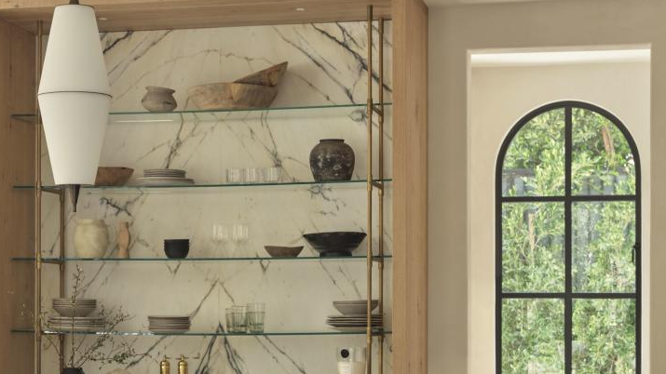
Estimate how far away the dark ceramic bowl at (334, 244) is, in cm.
571.1
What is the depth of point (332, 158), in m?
5.738
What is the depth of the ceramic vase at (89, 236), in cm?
603.9
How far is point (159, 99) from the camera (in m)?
5.965
